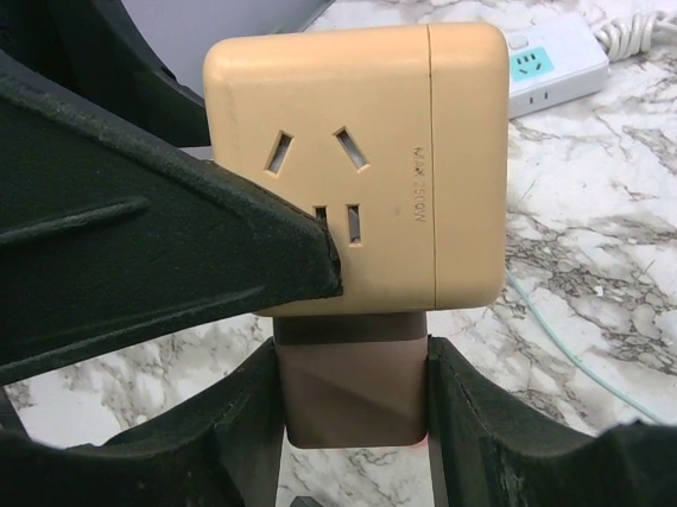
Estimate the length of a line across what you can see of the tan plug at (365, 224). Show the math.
Physical span ≈ 9.9 cm
Endpoints: (353, 29), (380, 444)
Span in pixels = sqrt((380 - 353)^2 + (444 - 29)^2) = 416 px
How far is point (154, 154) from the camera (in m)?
0.078
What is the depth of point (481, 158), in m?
0.089
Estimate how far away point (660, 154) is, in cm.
36.7
